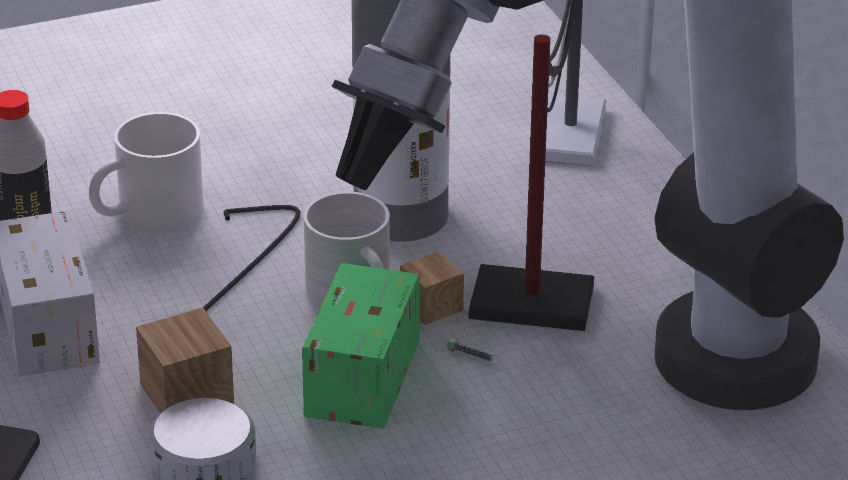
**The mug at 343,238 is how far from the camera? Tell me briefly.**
Depth: 2.11m.

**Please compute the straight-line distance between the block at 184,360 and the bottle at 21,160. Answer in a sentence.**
It's about 0.28m.

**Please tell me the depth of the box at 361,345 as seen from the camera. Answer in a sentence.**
It's about 1.99m away.

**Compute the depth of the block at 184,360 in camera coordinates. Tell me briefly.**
Depth: 2.00m.

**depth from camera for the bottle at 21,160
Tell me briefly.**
Close to 2.16m.

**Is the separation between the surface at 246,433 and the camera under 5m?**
yes

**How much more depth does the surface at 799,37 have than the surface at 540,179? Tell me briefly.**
Looks like 1.71m.

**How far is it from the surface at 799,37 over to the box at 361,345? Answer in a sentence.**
That's roughly 1.95m.

